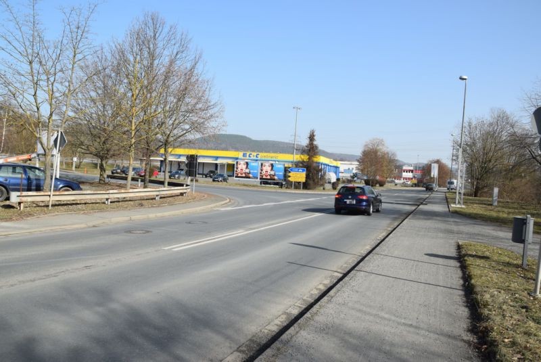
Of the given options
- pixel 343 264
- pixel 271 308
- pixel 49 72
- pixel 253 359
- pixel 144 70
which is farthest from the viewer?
pixel 144 70

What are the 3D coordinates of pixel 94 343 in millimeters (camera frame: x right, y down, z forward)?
(-1733, 1597, 4102)

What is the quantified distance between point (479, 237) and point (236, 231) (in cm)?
838

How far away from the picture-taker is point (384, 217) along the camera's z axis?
816 inches

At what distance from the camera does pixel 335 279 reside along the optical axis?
24.0 ft

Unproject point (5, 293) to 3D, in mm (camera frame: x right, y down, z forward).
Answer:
(-3502, 1490, 5500)

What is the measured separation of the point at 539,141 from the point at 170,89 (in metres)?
21.0

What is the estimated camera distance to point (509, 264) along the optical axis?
8.95m

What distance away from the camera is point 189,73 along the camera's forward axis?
25031 millimetres

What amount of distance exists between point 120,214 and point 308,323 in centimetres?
1210

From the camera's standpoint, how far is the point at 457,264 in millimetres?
8953

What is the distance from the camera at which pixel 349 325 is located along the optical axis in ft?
15.9

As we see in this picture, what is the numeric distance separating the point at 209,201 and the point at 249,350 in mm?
19790

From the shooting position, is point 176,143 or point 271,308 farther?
point 176,143

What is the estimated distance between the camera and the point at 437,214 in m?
24.0

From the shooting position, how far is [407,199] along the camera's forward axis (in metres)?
42.9

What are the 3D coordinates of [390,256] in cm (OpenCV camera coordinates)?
(271, 171, 941)

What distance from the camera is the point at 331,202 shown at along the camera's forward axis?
30.0 metres

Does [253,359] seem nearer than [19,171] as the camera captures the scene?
Yes

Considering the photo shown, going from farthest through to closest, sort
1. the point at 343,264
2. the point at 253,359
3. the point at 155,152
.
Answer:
1. the point at 155,152
2. the point at 343,264
3. the point at 253,359

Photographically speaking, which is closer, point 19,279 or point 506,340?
point 506,340

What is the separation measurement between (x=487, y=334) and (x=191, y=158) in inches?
884

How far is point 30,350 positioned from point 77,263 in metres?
3.88
